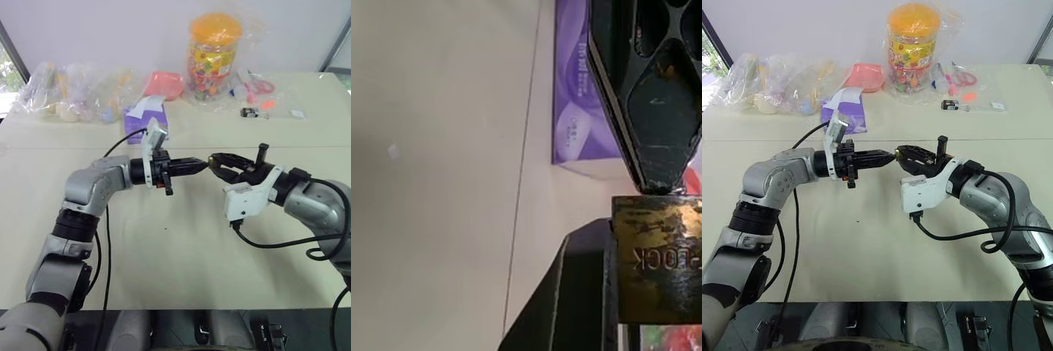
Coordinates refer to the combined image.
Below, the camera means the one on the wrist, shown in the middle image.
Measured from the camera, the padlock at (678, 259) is 0.093 metres away.
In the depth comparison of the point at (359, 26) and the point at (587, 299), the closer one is the point at (587, 299).
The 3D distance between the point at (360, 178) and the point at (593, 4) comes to 0.143 metres.
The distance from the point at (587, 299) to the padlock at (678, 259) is 0.029 metres.
